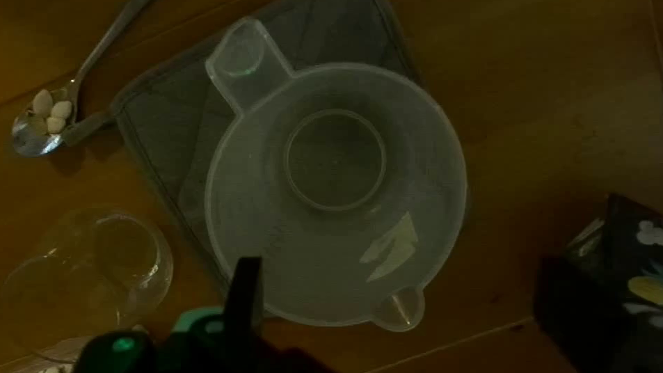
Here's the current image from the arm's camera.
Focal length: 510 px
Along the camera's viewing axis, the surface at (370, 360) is 42.3 cm out.
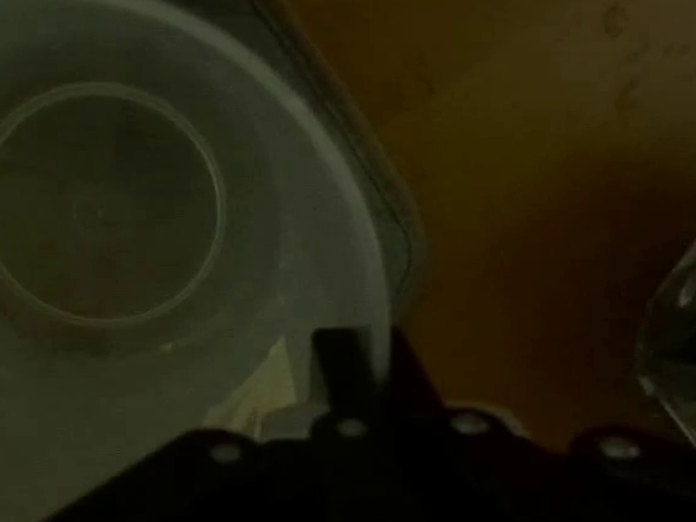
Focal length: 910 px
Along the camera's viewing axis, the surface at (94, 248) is 25.7 cm out.
